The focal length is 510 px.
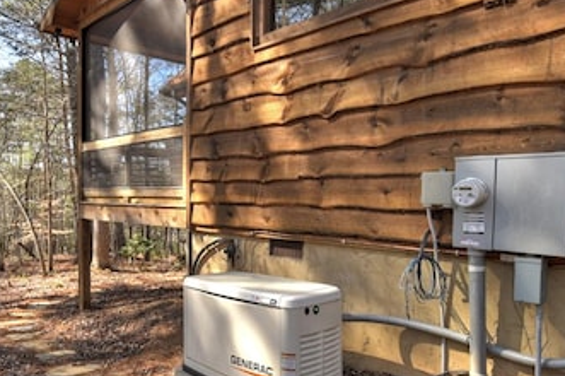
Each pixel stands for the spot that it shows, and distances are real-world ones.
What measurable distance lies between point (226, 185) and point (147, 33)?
2556 millimetres

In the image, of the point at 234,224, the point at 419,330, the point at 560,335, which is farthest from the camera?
the point at 234,224

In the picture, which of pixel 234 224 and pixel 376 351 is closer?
pixel 376 351

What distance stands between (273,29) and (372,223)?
1898mm

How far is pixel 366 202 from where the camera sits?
3.62 meters

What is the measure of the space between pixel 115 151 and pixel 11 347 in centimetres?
255

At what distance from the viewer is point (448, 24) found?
3245 millimetres

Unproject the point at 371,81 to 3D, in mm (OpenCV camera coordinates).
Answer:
(590, -730, 3615)

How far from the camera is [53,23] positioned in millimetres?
6951

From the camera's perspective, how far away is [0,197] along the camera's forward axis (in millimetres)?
14248

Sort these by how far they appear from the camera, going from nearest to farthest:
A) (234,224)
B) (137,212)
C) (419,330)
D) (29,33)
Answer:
(419,330) → (234,224) → (137,212) → (29,33)

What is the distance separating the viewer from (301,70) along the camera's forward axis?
13.3 feet

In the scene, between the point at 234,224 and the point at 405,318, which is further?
the point at 234,224

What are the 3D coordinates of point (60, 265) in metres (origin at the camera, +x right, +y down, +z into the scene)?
(-5.97, 2.08, 13.01)

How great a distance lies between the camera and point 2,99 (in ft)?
48.1

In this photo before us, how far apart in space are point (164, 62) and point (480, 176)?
4000mm

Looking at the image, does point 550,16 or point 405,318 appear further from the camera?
point 405,318

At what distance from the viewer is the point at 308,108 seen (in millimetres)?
4007

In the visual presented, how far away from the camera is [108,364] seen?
4.62m

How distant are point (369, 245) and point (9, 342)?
4.35 meters

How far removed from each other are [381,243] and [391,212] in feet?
0.75

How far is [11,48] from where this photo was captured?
12.8 metres

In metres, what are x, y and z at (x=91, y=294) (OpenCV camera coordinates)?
(-2.99, 1.66, 7.59)
